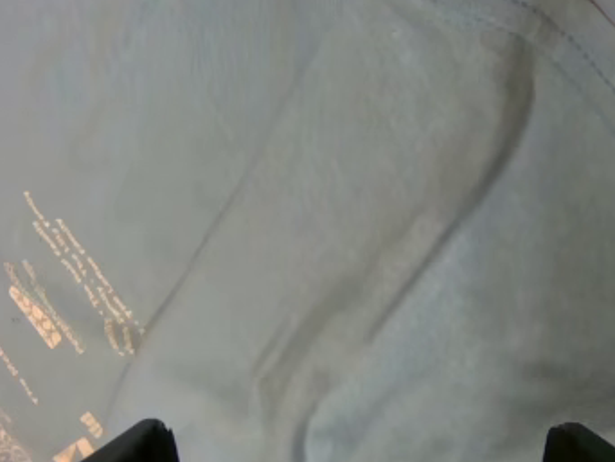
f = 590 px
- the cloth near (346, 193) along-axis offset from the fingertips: 11.5 cm
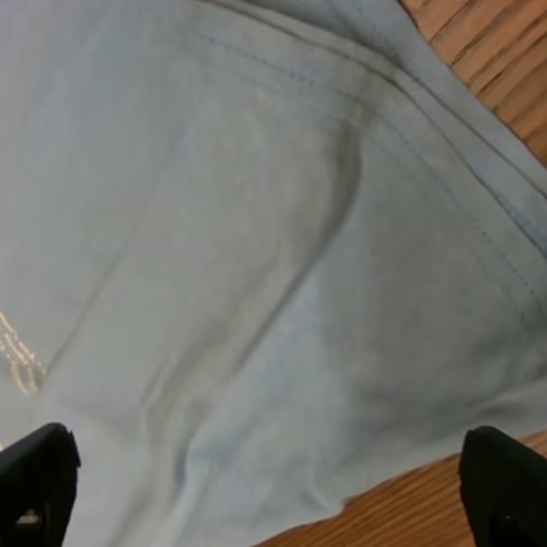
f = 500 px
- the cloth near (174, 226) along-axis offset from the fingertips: 12.2 cm
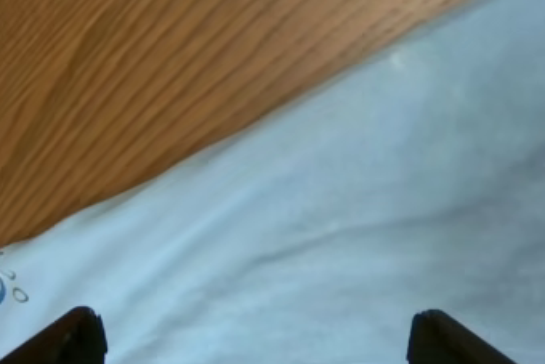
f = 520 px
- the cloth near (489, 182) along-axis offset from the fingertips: 12.6 cm
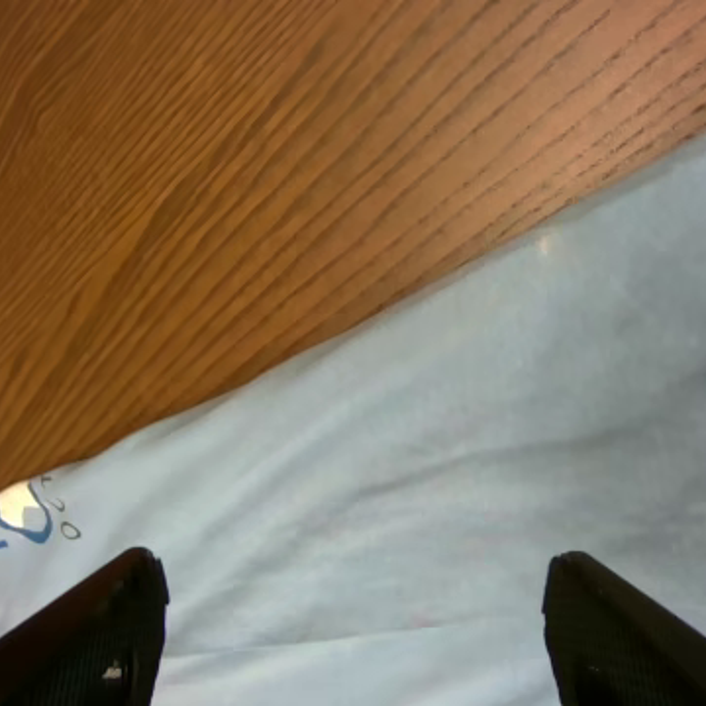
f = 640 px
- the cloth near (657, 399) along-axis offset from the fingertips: 12.3 cm
